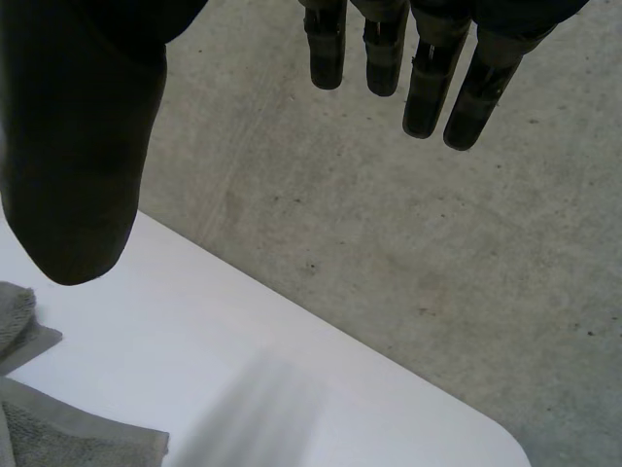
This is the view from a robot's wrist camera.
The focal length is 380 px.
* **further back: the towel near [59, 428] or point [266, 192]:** Point [266, 192]
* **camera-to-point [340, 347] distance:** 63.9 centimeters
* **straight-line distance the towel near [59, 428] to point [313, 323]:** 41.9 centimeters
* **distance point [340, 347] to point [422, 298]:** 16.0 centimeters
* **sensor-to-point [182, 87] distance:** 68.3 centimeters
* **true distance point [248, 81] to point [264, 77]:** 3.0 centimeters
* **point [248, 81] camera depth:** 65.3 centimeters
